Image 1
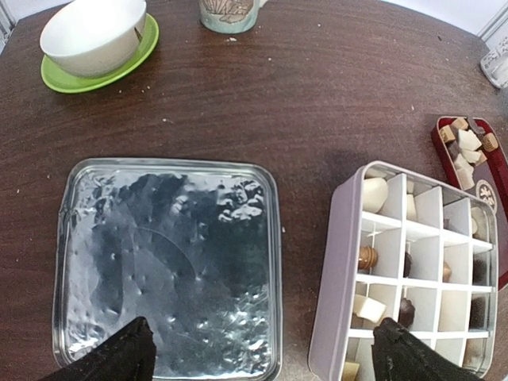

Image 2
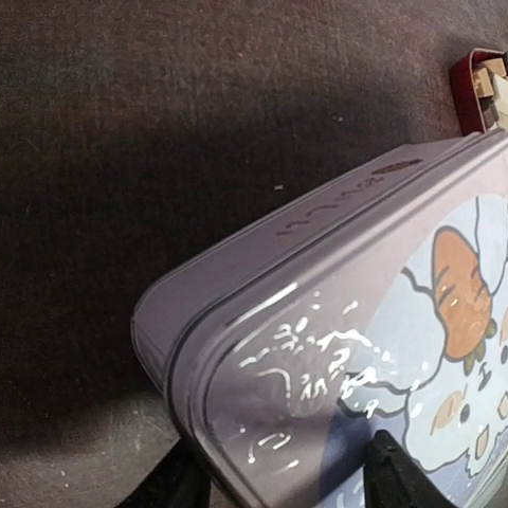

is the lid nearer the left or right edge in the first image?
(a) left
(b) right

a

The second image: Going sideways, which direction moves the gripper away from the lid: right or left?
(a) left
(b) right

a

